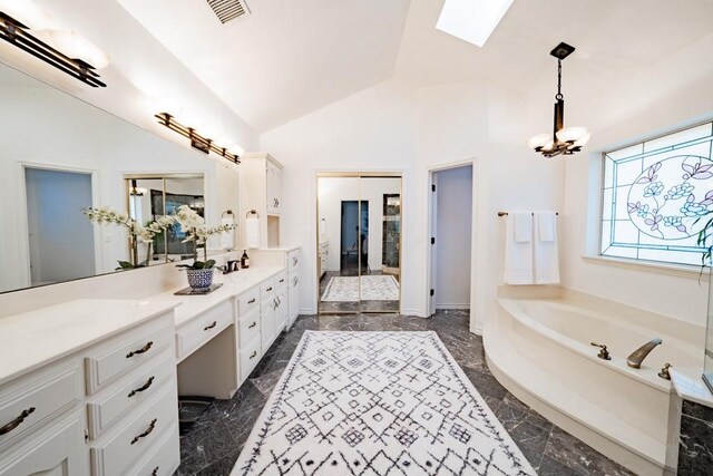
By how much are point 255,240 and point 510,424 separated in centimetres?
283

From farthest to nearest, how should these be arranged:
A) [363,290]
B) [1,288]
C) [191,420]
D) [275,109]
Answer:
[363,290] > [275,109] > [191,420] > [1,288]

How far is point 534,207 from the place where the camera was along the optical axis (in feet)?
9.43

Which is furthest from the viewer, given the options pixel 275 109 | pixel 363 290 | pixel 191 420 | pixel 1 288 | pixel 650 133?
pixel 363 290

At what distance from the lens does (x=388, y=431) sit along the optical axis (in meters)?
1.54

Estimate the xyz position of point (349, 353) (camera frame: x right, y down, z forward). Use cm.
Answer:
(-7, 117, 248)

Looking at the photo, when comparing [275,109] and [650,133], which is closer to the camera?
[650,133]

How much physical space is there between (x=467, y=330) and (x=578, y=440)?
5.26ft

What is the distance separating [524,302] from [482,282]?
0.45 meters

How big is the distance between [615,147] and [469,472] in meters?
3.03

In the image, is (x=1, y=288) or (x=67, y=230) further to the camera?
(x=67, y=230)

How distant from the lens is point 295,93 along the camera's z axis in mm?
2902

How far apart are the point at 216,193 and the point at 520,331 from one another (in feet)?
10.6

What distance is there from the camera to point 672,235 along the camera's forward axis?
2.00 m

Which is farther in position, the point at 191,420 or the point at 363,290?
the point at 363,290

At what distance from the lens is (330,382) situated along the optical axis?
2.01 metres

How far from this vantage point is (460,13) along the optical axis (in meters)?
2.29

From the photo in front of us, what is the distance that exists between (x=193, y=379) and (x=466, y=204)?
384cm

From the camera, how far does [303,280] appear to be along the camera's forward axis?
3639mm

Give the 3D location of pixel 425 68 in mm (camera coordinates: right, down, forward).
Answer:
(823, -2033, 2943)

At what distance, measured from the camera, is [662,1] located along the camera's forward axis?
61.9 inches

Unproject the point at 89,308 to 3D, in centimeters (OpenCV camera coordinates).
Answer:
(-124, 33, 114)

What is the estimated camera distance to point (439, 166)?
328cm
